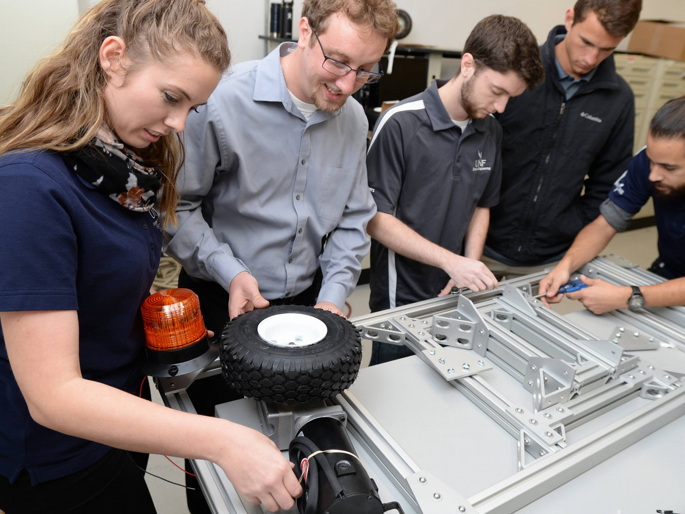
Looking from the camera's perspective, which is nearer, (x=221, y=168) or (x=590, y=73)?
(x=221, y=168)

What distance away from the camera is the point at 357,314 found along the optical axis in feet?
10.2

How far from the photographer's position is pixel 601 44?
1711mm

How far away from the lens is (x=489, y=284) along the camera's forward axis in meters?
1.41

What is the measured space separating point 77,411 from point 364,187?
0.92 metres

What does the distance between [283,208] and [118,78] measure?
568 mm

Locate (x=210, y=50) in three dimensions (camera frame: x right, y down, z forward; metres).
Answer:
(-0.20, -0.32, 0.79)

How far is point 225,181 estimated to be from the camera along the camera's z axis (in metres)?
1.28

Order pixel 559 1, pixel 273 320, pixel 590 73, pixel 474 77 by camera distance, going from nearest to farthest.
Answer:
1. pixel 273 320
2. pixel 474 77
3. pixel 590 73
4. pixel 559 1

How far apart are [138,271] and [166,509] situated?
1499 millimetres

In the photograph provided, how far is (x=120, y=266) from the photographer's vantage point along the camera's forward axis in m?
0.82

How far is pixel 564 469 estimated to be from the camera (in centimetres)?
88

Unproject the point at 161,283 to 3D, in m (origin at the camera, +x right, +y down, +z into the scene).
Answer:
(-1.05, 0.15, 3.10)

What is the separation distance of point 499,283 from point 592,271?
0.32 metres

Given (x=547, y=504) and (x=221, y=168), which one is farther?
(x=221, y=168)

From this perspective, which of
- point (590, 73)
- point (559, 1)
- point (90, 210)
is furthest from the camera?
point (559, 1)

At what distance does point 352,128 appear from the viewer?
1373mm

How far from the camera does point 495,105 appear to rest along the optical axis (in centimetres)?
154

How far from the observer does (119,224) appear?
32.4 inches

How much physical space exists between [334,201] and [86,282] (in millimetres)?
693

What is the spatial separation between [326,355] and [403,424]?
0.30 meters

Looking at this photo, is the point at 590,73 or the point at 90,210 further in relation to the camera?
the point at 590,73

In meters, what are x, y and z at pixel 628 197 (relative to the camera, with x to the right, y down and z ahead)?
(1.01, -0.21, 1.73)
